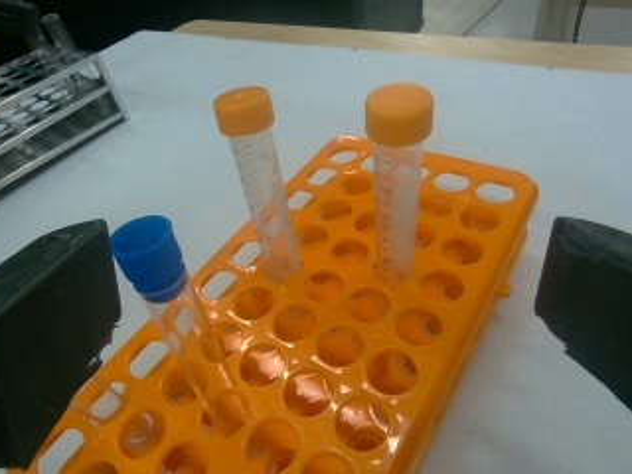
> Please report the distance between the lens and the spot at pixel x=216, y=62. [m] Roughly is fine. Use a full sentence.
The spot at pixel x=216, y=62 appears at a camera distance of 0.53 meters.
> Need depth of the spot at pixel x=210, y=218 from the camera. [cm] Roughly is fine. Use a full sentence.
The distance from the camera to the spot at pixel x=210, y=218 is 31 centimeters.
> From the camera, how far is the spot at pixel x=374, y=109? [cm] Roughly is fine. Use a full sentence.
The distance between the lens and the spot at pixel x=374, y=109 is 13 centimeters.
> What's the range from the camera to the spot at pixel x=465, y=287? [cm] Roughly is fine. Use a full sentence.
The spot at pixel x=465, y=287 appears at a camera distance of 18 centimeters.
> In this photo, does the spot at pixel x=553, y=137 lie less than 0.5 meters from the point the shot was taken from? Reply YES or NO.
YES
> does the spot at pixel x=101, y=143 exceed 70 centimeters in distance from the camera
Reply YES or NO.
NO
